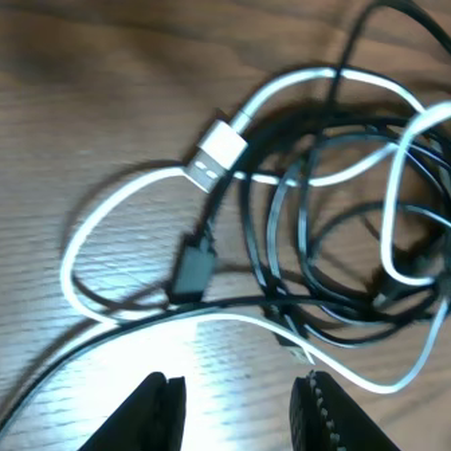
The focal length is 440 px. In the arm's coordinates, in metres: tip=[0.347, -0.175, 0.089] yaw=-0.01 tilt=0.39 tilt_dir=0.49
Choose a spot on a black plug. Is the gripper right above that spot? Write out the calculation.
Black plug: pixel (196, 261)
Where the gripper would land: (158, 262)
Error right in the image ≈ 0.015 m
Error up in the image ≈ 0.001 m
Image right, in the arm's axes = (cos(yaw), sin(yaw)) = (cos(-0.01), sin(-0.01)) = (1.000, -0.010)
Image up, in the arm's axes = (-sin(yaw), cos(yaw)) = (0.010, 1.000)
Move = error right × image right + error up × image up = 0.015 × (1.000, -0.010) + 0.001 × (0.010, 1.000) = (0.015, 0.001) m
New position = tip + move = (0.347, -0.175) + (0.015, 0.001) = (0.362, -0.174) m
Distance to move = √(0.015² + 0.001²) = 0.015 m
Lined up (within 0.02 m)? 0.015 < 0.02, so yes
